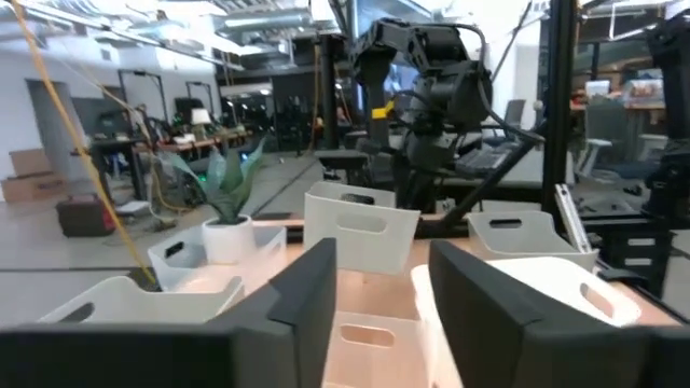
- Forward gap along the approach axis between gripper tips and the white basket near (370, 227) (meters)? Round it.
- roughly 0.30 meters
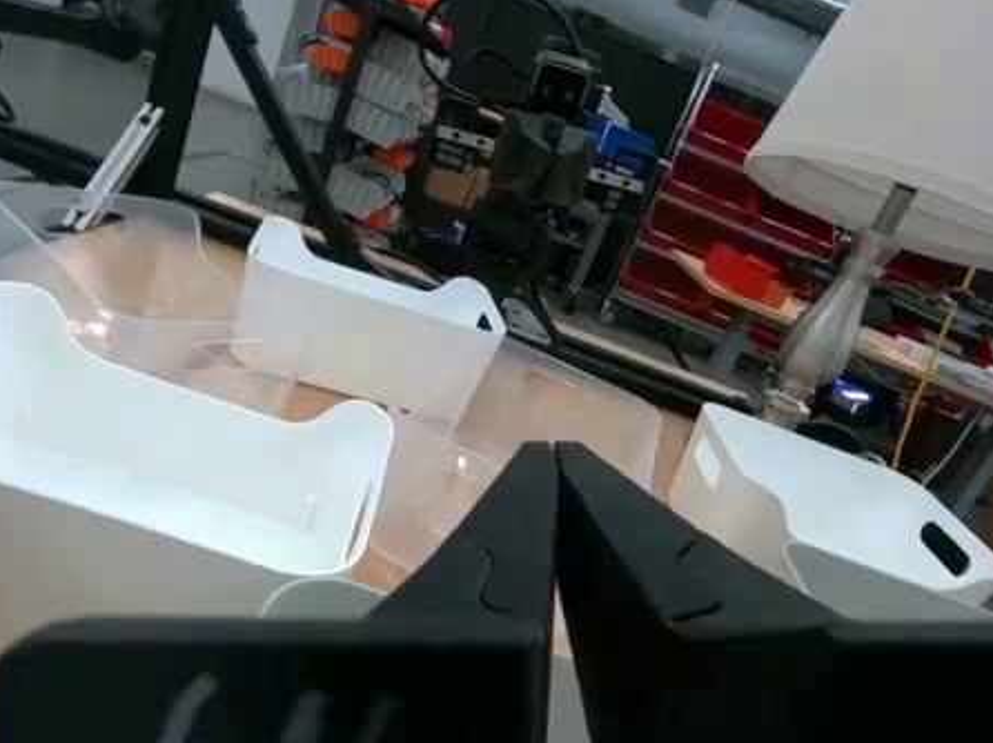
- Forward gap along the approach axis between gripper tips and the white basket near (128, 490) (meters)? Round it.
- roughly 0.20 meters
